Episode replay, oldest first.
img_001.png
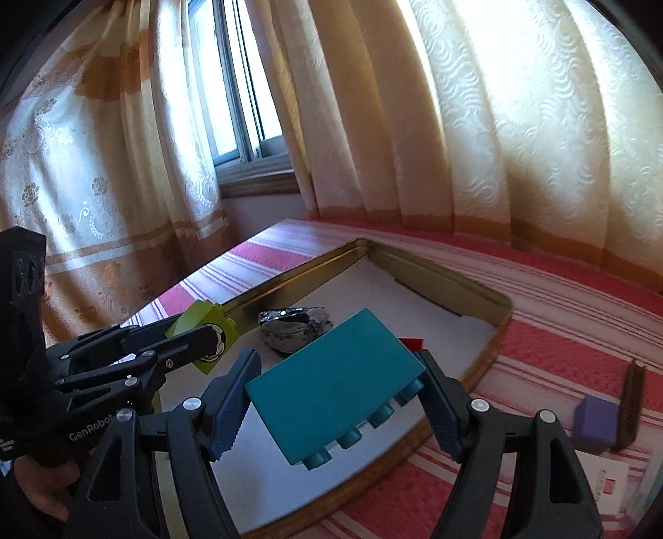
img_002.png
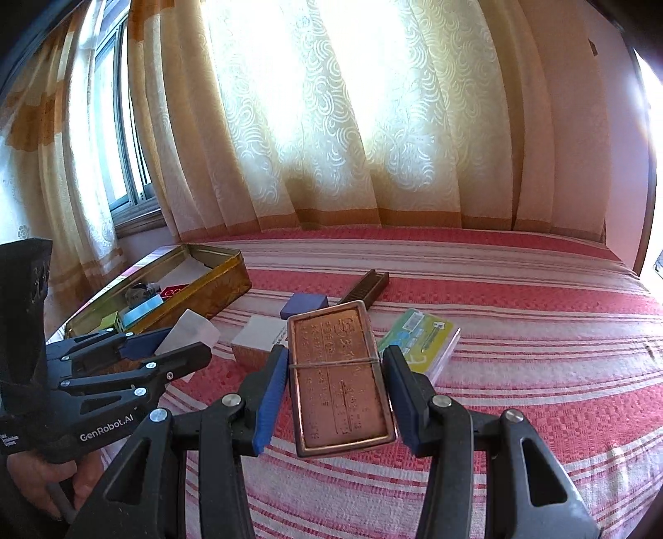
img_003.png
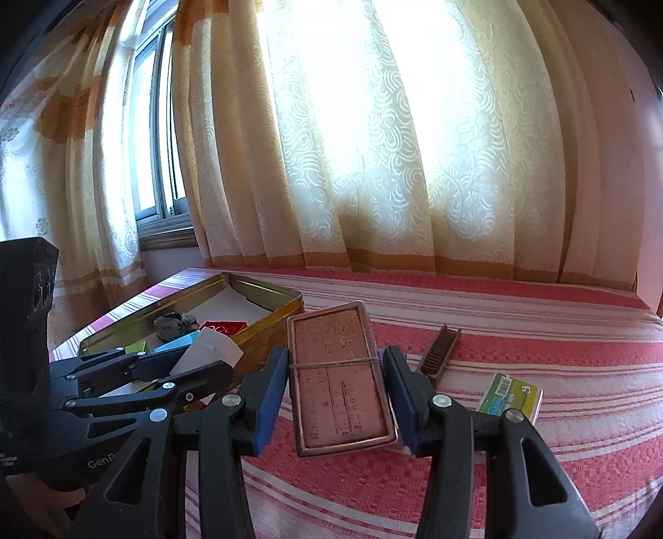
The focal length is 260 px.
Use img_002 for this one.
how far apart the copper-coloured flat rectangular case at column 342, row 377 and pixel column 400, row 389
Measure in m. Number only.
0.03

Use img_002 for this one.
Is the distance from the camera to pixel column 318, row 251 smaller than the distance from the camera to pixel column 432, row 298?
no

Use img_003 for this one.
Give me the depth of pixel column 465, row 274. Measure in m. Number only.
0.42

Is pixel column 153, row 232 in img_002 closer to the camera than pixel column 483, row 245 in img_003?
no

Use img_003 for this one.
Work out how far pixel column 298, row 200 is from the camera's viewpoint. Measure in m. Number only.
0.45

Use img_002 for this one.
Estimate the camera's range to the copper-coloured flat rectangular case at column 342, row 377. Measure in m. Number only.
0.11

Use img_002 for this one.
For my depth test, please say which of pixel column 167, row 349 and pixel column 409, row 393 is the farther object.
pixel column 167, row 349

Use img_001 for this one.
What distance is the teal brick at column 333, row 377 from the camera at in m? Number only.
0.09

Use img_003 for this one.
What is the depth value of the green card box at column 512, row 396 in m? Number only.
0.15

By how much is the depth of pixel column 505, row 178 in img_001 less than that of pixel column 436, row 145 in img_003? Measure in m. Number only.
0.09

